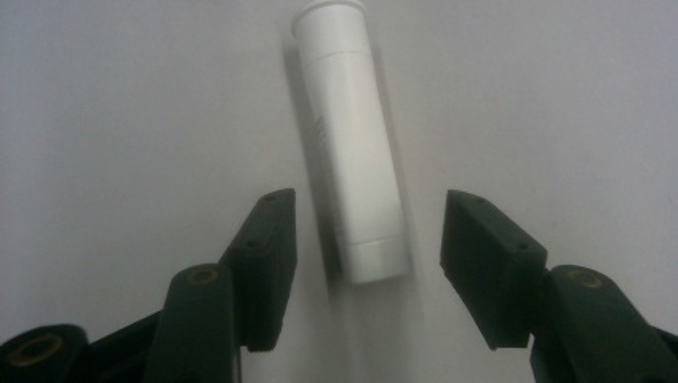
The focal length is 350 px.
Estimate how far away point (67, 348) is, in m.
0.05
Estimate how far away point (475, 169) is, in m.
0.14
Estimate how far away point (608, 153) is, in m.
0.15
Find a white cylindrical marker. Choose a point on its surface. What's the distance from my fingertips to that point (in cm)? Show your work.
Where the fingertips would meet: at (365, 211), depth ≈ 11.2 cm
White cylindrical marker: at (328, 24), depth ≈ 10.9 cm
Forward = object depth - fingertip depth = 10.9 - 11.2 = -0.3 cm
Right of the fingertips ≈ -1.2 cm
Down from the fingertips ≈ -5.9 cm
Straight-line distance = sqrt(forward^2 + right^2 + down^2) = sqrt((-0.3)^2 + (-1.2)^2 + (-5.9)^2) = 6.0 cm
